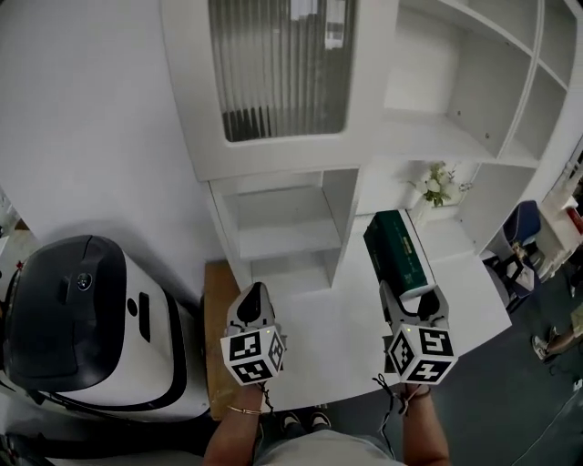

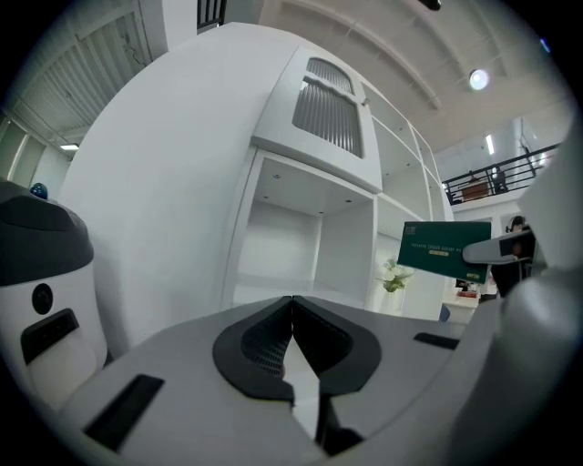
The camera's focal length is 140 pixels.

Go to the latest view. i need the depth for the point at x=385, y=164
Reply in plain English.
It's 0.562 m away.
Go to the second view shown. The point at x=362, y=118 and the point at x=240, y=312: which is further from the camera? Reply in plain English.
The point at x=362, y=118 is farther.
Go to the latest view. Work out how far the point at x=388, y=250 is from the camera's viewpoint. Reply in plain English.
That's 0.658 m.
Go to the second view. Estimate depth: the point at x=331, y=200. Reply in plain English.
Approximately 0.333 m.
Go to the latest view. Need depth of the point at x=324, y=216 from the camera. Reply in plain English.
Looks like 0.478 m.
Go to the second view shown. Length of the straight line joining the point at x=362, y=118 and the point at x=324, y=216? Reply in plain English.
Around 0.333 m.
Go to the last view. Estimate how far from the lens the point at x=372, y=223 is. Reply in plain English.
I'd say 0.280 m.
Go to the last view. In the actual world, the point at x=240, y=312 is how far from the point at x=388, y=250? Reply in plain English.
They're about 0.809 m apart.
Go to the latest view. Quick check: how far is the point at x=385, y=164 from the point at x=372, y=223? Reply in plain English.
Somewhere around 0.508 m.
